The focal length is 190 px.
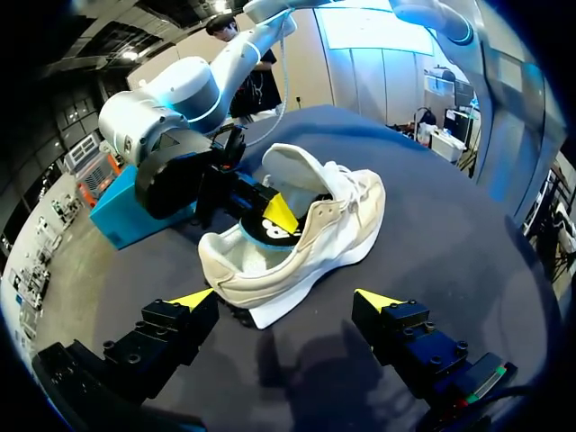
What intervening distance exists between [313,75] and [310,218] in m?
2.137

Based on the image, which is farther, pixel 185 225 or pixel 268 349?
pixel 185 225

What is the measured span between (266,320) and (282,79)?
7.195 ft

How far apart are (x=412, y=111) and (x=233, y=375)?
10.464 feet

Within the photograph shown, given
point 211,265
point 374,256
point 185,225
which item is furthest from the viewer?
point 185,225

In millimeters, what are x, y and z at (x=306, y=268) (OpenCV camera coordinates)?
(20, 47, 181)

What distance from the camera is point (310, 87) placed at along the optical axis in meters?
1.699

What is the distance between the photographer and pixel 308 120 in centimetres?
71.7

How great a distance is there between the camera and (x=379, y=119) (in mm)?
2068

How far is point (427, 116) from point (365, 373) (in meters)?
2.860

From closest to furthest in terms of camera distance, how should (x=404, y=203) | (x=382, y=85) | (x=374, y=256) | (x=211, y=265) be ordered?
(x=211, y=265)
(x=374, y=256)
(x=404, y=203)
(x=382, y=85)

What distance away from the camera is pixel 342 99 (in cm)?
182.2

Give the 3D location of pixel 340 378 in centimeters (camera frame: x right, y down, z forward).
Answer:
(5.7, 16.6, 14.2)

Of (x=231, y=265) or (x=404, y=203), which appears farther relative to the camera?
(x=404, y=203)

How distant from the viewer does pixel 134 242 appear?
39.0cm

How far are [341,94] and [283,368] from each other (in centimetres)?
237.2

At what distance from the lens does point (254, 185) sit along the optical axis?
0.185 metres

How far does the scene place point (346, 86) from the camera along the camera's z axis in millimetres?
1710

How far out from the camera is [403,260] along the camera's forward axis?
22.2 cm

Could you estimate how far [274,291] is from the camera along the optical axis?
0.567 feet

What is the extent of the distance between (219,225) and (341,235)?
24.6 centimetres

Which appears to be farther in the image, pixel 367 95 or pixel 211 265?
pixel 367 95

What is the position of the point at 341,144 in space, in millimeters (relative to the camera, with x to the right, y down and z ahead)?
(156, -215, 493)
